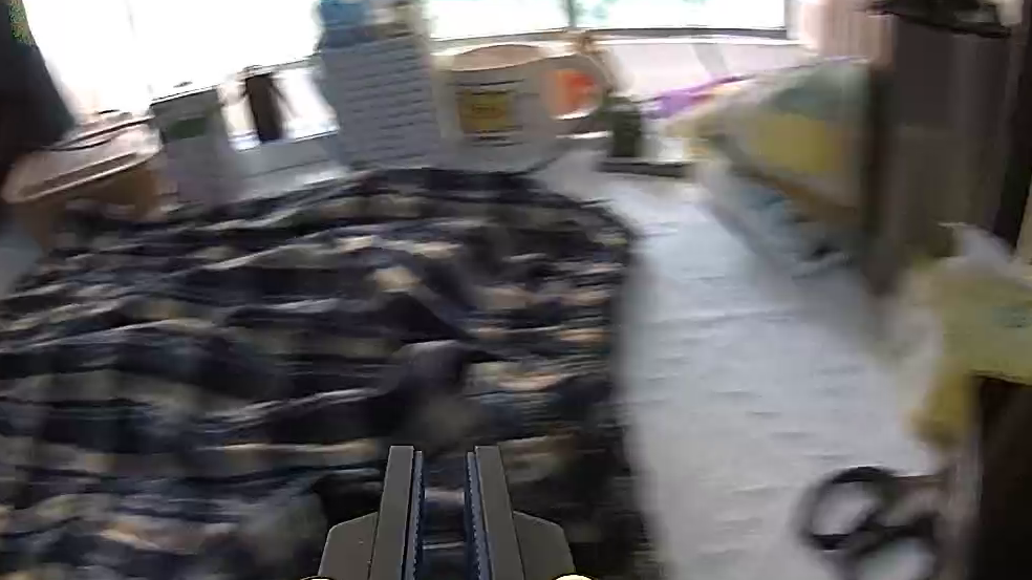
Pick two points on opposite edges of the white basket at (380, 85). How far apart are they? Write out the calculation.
True size ≈ 8.4 cm
Edges: (336, 114), (438, 94)
Apparent size = √((438 − 336)² + (114 − 94)²) = 104 px
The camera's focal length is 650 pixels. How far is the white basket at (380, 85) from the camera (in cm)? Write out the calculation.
Depth = focal length × true size ÷ apparent size = 650 × 8.4 ÷ 104 = 52.5 cm
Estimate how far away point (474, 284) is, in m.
0.319
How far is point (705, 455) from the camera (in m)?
0.237
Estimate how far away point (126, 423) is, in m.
0.277
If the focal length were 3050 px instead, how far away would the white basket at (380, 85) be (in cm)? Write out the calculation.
Depth = focal length × true size ÷ apparent size = 3050 × 8.4 ÷ 104 = 246.3 cm
